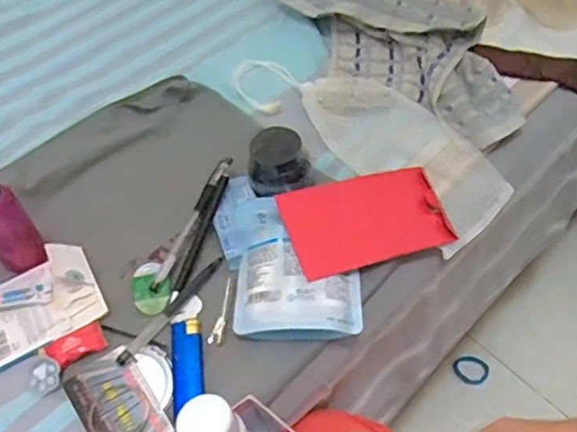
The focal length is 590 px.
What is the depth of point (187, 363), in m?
0.470
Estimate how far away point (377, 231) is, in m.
0.537
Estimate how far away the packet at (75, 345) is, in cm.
47.4
